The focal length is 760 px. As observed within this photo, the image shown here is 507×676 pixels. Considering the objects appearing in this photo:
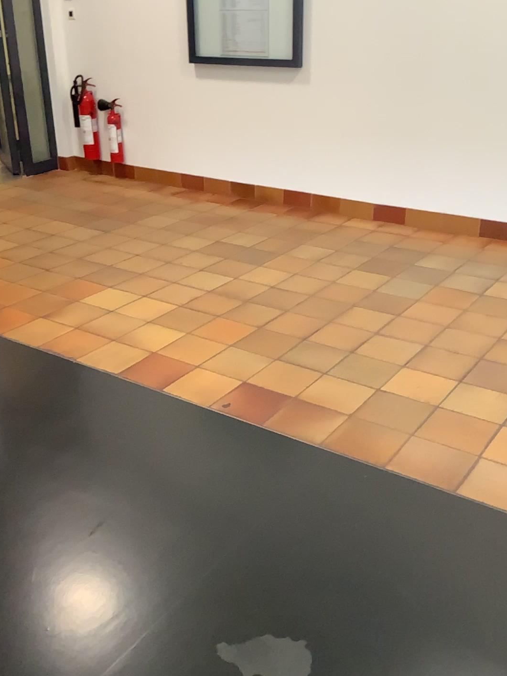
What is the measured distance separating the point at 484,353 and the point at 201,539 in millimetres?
1696

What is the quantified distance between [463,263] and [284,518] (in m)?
2.59

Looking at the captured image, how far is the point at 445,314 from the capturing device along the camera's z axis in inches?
149

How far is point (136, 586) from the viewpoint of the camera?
2.09m

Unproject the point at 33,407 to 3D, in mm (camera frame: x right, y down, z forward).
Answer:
(-866, 272, 2983)

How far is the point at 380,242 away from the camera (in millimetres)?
4854

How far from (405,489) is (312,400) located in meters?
0.65

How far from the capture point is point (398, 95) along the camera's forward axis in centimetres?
493

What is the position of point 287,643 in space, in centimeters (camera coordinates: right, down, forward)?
(8, 76, 192)

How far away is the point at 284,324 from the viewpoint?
3696 millimetres

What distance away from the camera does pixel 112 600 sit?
2045 millimetres

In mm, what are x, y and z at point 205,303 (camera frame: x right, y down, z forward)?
(-251, -180, 3940)

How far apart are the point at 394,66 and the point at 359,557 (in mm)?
3630

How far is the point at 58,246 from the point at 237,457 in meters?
2.58

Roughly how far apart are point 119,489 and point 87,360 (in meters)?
0.99

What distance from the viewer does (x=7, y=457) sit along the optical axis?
2.66 metres

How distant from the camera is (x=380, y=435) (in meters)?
2.80

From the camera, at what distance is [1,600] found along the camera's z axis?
204cm
